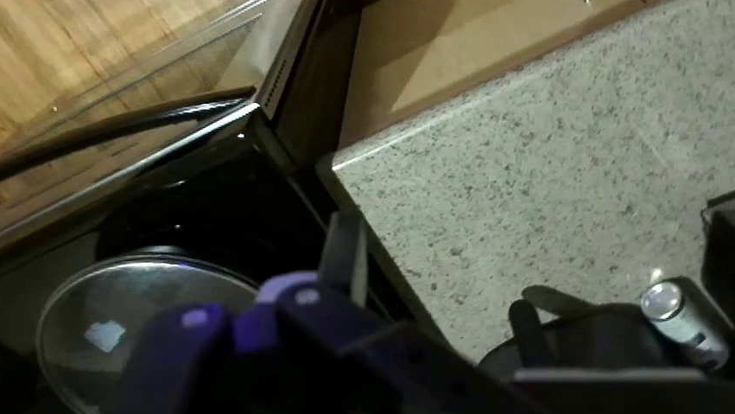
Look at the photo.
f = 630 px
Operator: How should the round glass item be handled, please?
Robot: Gently, to avoid breaking it.
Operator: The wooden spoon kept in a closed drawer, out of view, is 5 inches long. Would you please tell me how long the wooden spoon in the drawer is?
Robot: The wooden spoon is 5 inches long.
Operator: distance between the spot at pixel 685,381 and the spot at pixel 374,221, in m? Roughly is fine. Digits only.
Robot: 0.62
Operator: How far does the camera sit from the stone countertop at pixel 555,194, in m? Roughly is fine. Digits only.
Robot: 0.69
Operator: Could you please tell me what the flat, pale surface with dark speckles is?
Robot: A countertop.
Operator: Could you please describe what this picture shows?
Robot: A tilted view of a kitchen shows a dark gripper above a black stove with a round glass lid on it, beside a speckled light countertop and a wooden floor.
Operator: Estimate the real-world distance between the stone countertop at pixel 555,194 and the black range at pixel 218,186. In m, please. Roughly is fine. Digits only.
Robot: 0.36
